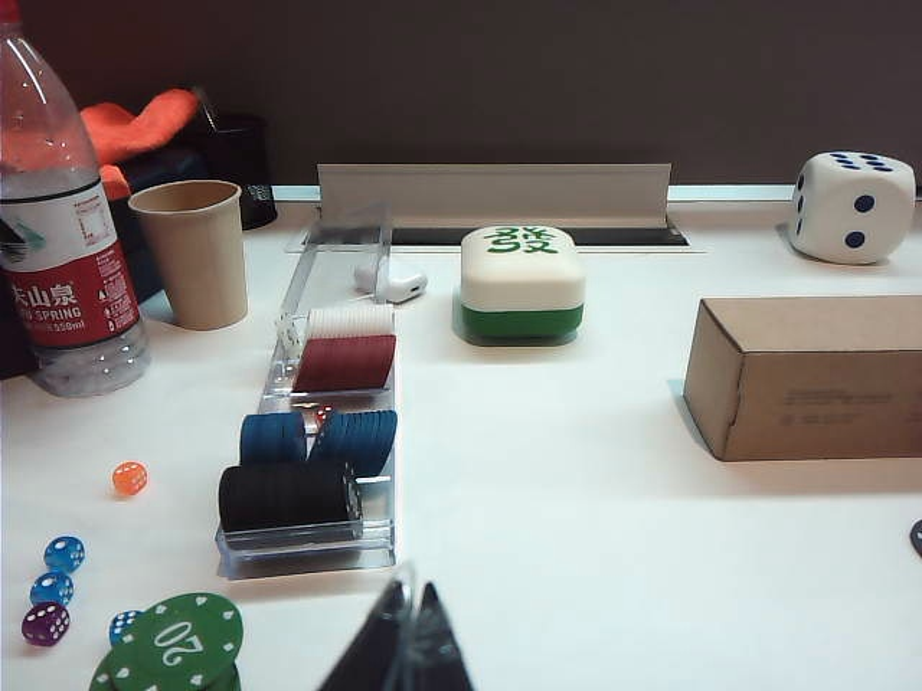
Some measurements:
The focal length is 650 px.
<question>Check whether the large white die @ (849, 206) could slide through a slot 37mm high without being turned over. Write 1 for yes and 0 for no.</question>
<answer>0</answer>
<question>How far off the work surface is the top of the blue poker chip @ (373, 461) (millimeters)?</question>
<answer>~45mm</answer>
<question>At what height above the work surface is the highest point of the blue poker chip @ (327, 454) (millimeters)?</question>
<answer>~43mm</answer>
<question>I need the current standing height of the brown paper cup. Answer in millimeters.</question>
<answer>~91mm</answer>
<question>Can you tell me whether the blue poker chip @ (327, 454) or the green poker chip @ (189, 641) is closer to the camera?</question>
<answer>the green poker chip</answer>
